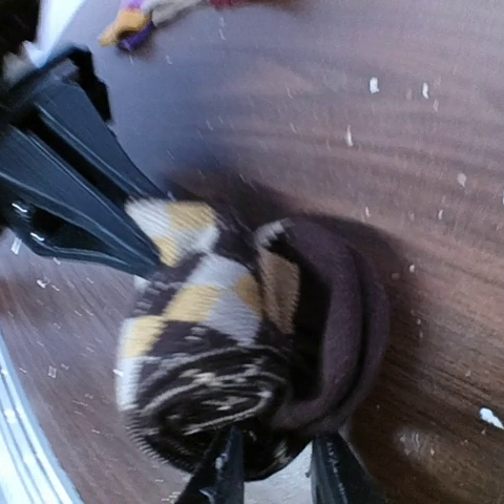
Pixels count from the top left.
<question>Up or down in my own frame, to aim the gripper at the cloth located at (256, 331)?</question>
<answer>up</answer>
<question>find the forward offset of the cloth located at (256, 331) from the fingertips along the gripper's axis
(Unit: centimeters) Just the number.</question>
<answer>0.7</answer>
